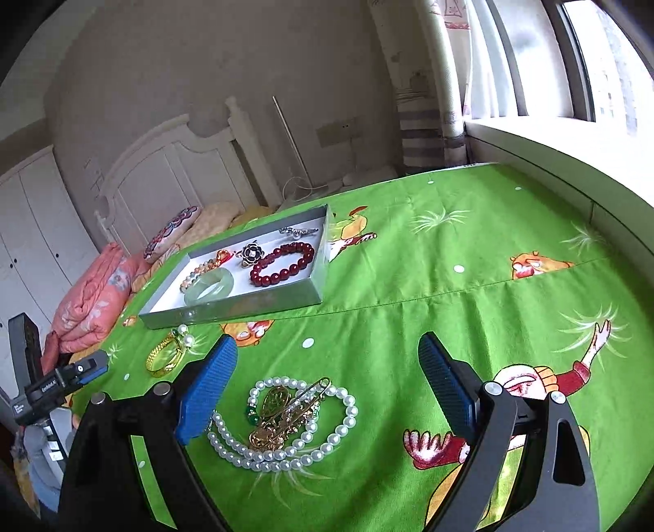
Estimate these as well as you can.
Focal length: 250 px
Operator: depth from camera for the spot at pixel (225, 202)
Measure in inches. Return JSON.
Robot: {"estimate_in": 45.7}
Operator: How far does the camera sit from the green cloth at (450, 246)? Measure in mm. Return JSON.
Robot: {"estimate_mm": 232}
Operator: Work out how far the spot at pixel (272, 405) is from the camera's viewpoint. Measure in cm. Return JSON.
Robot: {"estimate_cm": 15.8}
